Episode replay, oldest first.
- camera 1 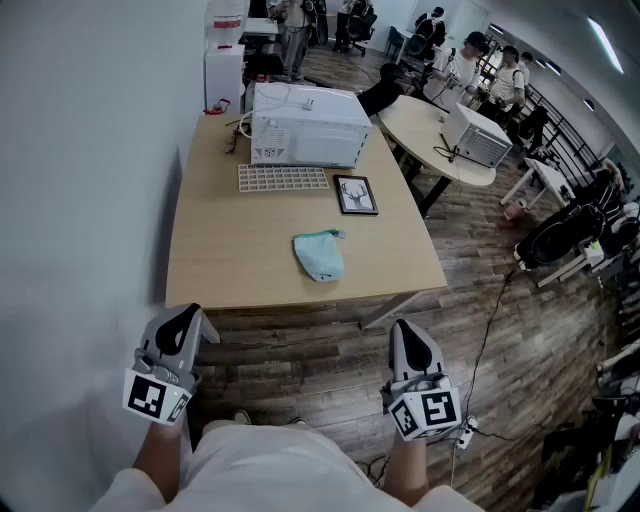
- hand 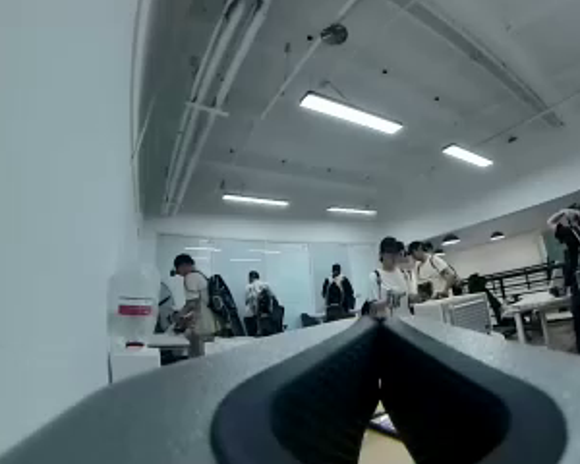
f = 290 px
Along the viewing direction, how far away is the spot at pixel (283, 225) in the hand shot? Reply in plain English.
In camera coordinates, the spot at pixel (283, 225) in the hand shot has a depth of 6.5 metres.
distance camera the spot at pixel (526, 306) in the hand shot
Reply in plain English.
Relative to the camera, the spot at pixel (526, 306) in the hand shot sits at a depth of 2.3 metres.
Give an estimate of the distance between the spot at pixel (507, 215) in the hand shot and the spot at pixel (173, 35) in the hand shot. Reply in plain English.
The 3D distance between the spot at pixel (507, 215) in the hand shot and the spot at pixel (173, 35) in the hand shot comes to 5.9 metres.
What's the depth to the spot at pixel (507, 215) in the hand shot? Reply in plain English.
By my estimate, the spot at pixel (507, 215) in the hand shot is 4.5 metres from the camera.
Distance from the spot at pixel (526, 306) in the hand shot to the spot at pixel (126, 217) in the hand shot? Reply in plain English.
The segment joining the spot at pixel (126, 217) in the hand shot and the spot at pixel (526, 306) in the hand shot has a length of 3.9 metres.
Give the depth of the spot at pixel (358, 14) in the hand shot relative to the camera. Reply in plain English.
The distance from the camera to the spot at pixel (358, 14) in the hand shot is 2.3 metres.
